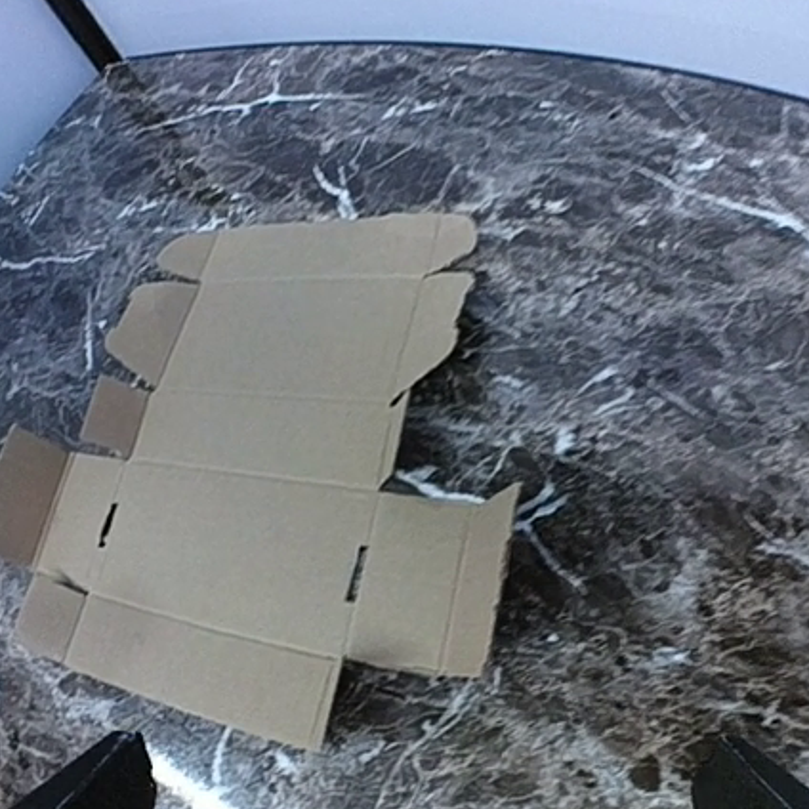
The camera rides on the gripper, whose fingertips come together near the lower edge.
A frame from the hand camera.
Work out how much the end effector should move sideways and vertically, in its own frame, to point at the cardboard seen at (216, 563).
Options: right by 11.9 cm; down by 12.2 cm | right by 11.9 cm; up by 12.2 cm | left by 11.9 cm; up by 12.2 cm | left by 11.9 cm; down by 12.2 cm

left by 11.9 cm; down by 12.2 cm

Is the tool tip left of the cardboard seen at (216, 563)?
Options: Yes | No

No

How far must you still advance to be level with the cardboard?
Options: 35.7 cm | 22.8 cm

22.8 cm

